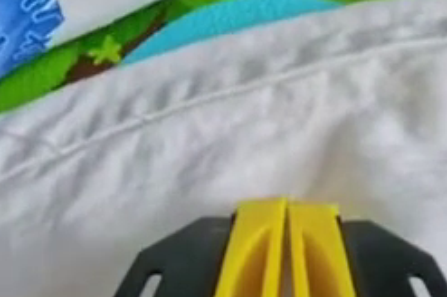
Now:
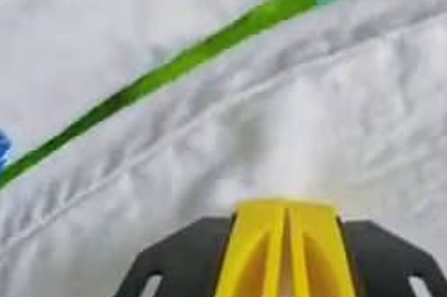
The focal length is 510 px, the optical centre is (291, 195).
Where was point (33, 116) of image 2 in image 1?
out of view
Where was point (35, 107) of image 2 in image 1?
out of view
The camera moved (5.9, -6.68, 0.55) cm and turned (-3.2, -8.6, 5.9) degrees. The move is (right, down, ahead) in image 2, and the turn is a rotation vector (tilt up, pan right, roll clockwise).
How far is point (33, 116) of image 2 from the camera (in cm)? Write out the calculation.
Same point in image 1: out of view, so can't triangulate
Depth ≈ 24.4 cm
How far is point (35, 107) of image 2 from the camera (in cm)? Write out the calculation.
Same point in image 1: out of view, so can't triangulate
Depth ≈ 24.2 cm
